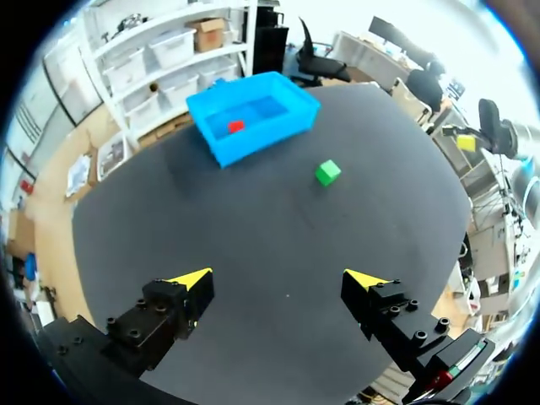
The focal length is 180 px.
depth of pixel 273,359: 20 cm.
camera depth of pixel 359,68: 208 cm.
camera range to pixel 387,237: 30 cm.
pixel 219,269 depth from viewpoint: 24 cm.
